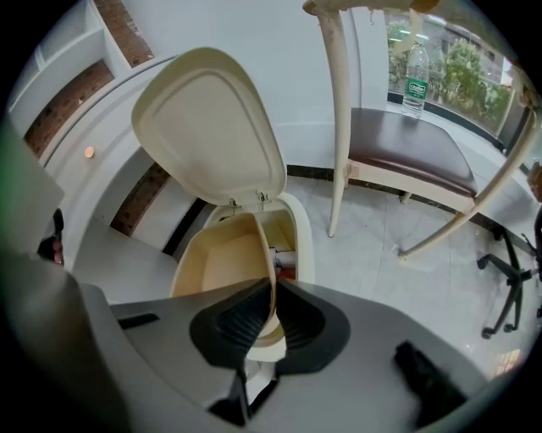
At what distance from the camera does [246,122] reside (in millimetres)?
123

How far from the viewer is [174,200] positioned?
0.760 metres

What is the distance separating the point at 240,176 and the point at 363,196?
0.671 m

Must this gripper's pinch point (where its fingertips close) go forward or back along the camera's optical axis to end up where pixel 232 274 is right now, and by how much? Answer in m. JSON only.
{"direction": "forward", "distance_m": 0.053}

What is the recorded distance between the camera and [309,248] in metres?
0.177

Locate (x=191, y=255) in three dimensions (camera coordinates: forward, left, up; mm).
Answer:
(161, 119, -58)

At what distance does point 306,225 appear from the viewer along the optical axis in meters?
0.197

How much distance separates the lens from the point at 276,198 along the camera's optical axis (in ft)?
0.737

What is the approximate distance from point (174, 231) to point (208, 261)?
87.3cm

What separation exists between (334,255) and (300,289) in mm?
505

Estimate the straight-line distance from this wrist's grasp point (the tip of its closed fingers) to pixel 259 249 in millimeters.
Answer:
71

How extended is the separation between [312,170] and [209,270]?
72.4 centimetres

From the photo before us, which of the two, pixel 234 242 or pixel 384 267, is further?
pixel 384 267

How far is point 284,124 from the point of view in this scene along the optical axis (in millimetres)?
557

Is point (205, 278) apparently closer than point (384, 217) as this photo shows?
Yes

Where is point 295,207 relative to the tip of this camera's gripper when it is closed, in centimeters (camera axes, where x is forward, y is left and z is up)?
(10.4, -4.3, 6.6)

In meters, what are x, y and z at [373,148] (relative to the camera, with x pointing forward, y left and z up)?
(0.209, -0.204, 0.140)

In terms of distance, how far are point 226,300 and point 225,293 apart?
0.037 feet

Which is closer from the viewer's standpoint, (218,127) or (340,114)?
(218,127)

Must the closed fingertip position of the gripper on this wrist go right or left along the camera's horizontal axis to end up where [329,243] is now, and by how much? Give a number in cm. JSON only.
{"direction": "right", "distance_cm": 25.3}

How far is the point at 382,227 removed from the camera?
497 mm

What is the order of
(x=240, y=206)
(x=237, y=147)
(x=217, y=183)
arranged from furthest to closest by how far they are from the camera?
(x=240, y=206) → (x=217, y=183) → (x=237, y=147)

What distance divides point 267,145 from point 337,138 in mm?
140

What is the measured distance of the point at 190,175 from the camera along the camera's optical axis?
186 mm

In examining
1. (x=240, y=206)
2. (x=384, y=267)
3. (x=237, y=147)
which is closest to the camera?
(x=237, y=147)

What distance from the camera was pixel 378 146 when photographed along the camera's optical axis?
20.9 cm

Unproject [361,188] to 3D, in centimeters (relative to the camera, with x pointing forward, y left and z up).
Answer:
(63.4, -48.8, 15.4)
